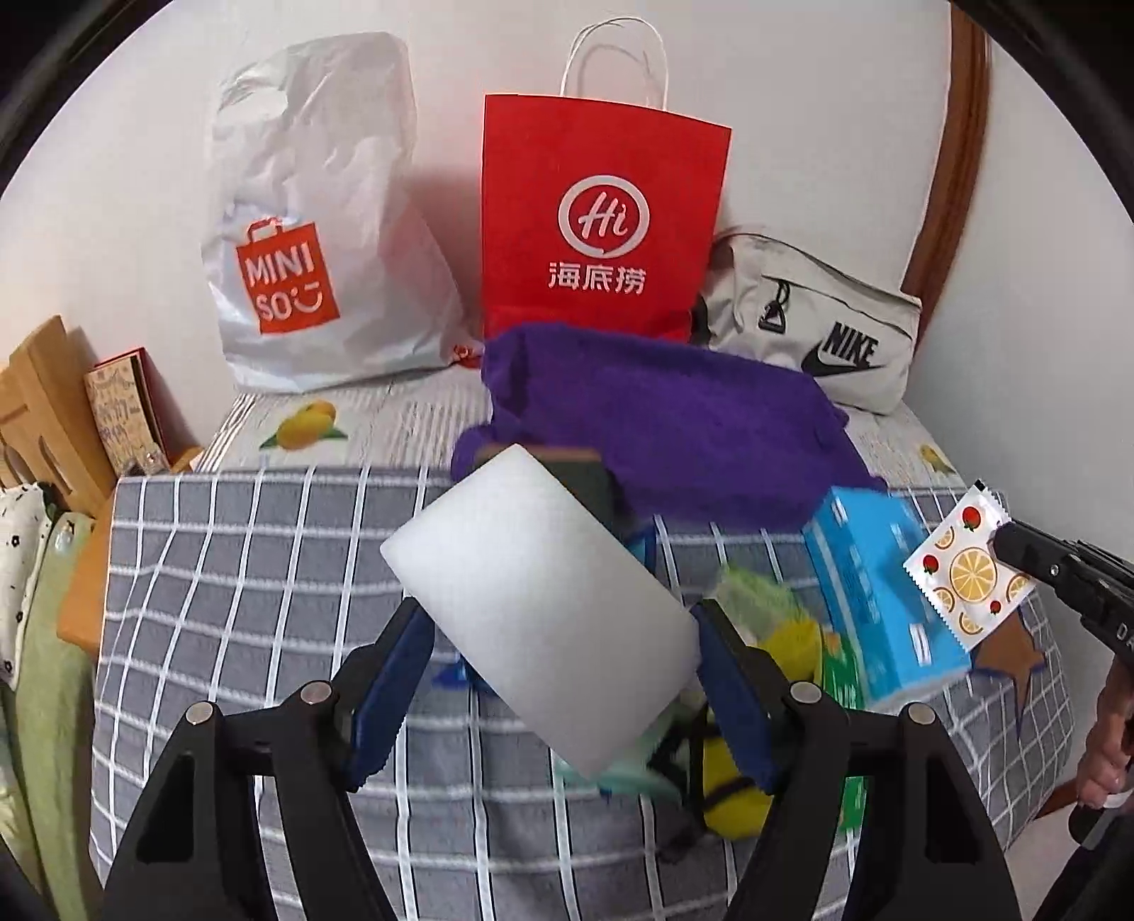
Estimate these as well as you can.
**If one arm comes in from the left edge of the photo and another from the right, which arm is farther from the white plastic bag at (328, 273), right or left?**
Right

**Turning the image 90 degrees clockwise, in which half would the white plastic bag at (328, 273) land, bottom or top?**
Top

